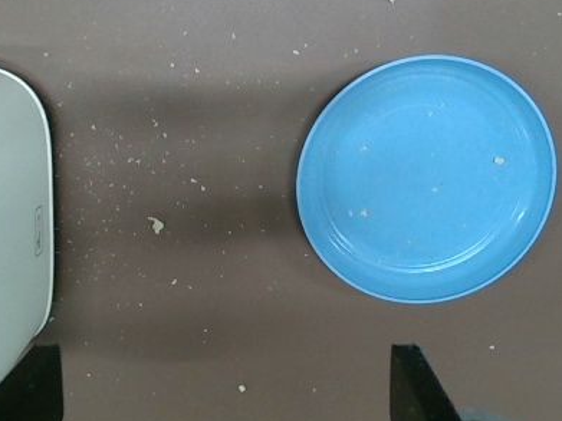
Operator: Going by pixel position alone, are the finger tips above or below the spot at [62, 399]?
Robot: Above
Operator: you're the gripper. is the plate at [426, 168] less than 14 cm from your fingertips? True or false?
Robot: False
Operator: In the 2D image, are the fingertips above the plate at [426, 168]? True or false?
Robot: False
